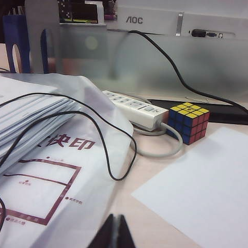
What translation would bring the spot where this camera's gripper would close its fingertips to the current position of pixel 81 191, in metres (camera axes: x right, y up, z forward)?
(-0.050, -0.047, 0.205)

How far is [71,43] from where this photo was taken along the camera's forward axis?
0.641 m

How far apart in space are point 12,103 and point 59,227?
0.220 m

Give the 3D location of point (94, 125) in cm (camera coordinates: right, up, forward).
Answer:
(-5.3, -0.3, 43.3)

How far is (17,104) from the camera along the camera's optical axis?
0.386m

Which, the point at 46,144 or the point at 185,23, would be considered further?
the point at 185,23

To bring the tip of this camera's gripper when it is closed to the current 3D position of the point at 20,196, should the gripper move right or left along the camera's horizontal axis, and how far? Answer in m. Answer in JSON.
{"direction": "left", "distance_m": 0.118}

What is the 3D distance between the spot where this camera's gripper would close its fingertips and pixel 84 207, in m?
0.209

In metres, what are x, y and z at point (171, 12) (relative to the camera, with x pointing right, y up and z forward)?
(0.153, 0.357, 0.745)

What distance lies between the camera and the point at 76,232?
0.267 m

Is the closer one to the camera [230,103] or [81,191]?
[81,191]

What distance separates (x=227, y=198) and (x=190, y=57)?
0.409 metres

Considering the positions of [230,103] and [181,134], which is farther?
[230,103]

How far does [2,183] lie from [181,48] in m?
0.506

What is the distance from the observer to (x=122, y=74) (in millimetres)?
663

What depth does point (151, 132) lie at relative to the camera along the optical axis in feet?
1.541

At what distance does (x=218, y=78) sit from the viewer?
2.077 ft

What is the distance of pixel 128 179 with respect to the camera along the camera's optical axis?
35.6cm

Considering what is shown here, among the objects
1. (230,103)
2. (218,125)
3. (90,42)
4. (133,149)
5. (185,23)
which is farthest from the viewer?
(185,23)

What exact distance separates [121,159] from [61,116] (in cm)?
13.0

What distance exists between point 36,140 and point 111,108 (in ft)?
0.487

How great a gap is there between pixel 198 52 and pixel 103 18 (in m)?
0.463

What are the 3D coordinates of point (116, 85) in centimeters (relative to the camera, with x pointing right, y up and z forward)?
(-2.3, 11.2, 68.2)

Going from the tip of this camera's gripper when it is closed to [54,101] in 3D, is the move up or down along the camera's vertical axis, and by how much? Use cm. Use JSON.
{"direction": "up", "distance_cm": 7.7}

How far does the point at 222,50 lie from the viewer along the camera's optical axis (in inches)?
23.54

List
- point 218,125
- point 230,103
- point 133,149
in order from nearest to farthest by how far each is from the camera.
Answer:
point 133,149 < point 218,125 < point 230,103

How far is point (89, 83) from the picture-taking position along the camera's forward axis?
50.0 cm
